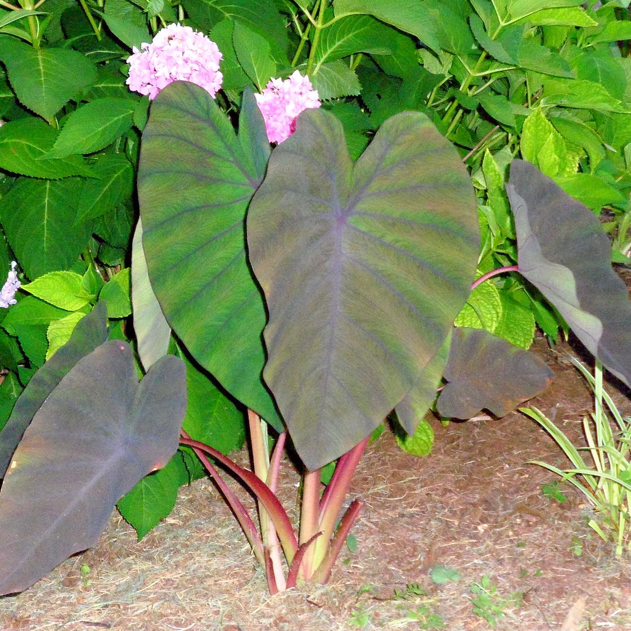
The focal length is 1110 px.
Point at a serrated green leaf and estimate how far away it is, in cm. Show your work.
Position in the image: (211, 413)
Opposite edges: (184, 361), (233, 450)
Size in the image = √((233 − 184)² + (450 − 361)²) = 102 px
Actual size ≈ 16.2 cm
Depth = focal length × actual size / size in the image = 1110 × 16.2 / 102 = 176.3 cm
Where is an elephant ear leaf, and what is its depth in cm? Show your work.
Position in the image: (358, 273)
Opposite edges: (320, 465), (388, 119)
Size in the image = √((388 − 320)² + (465 − 119)²) = 353 px
Actual size ≈ 42.2 cm
Depth = focal length × actual size / size in the image = 1110 × 42.2 / 353 = 132.7 cm
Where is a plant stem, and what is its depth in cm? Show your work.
Position in the image: (262, 513)
Opposite edges: (253, 411), (278, 590)
Size in the image = √((278 − 253)² + (590 − 411)²) = 181 px
Actual size ≈ 27.0 cm
Depth = focal length × actual size / size in the image = 1110 × 27.0 / 181 = 165.6 cm
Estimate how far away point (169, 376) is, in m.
1.376
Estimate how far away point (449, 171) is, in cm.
134.5
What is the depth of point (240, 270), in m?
1.420
